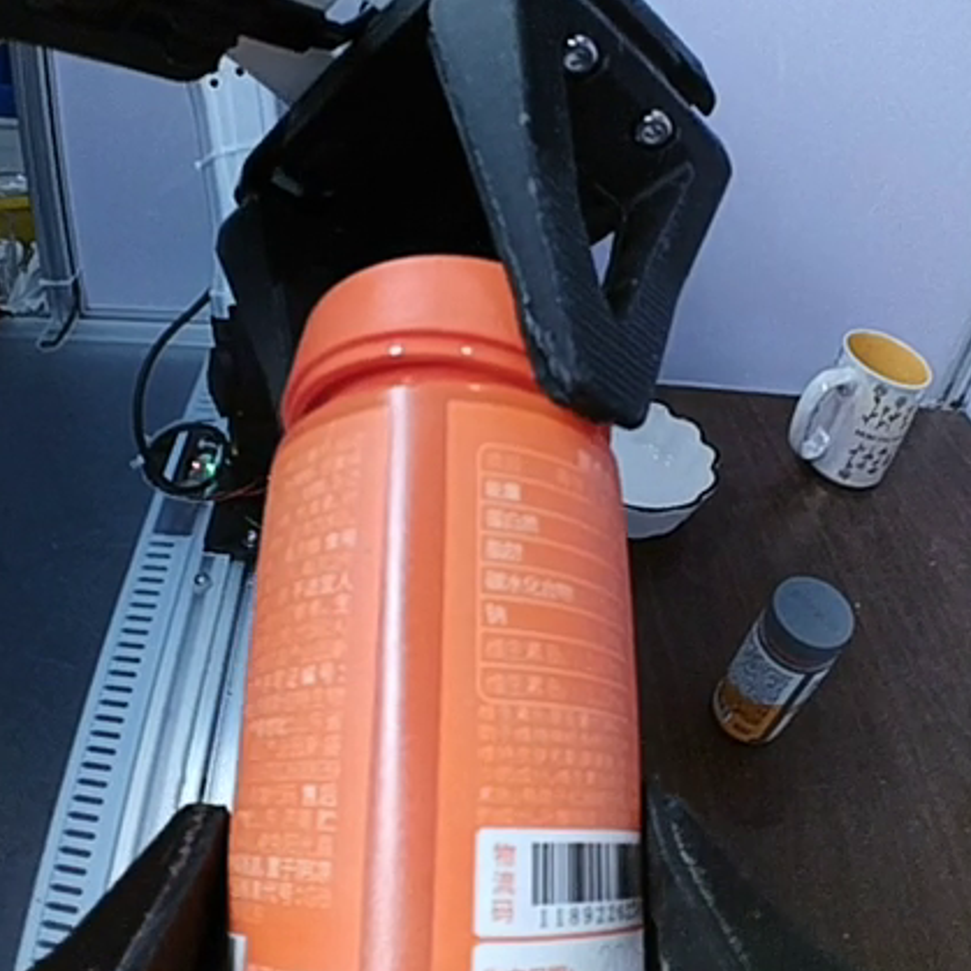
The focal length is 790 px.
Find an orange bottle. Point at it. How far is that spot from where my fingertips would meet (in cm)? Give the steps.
Where the fingertips would meet: pixel (429, 841), depth ≈ 9.2 cm
Orange bottle: pixel (439, 826), depth ≈ 6.8 cm
Ahead = object depth - fingertip depth = 6.8 - 9.2 = -2.4 cm
Right of the fingertips ≈ 0.0 cm
Down from the fingertips ≈ -1.6 cm
Distance = sqrt(ahead^2 + right^2 + down^2) = sqrt((-2.4)^2 + 0.0^2 + (-1.6)^2) = 2.9 cm
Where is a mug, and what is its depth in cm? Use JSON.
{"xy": [856, 409], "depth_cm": 59.2}
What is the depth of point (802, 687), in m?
0.393
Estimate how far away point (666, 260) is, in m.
0.122
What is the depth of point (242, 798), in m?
0.080
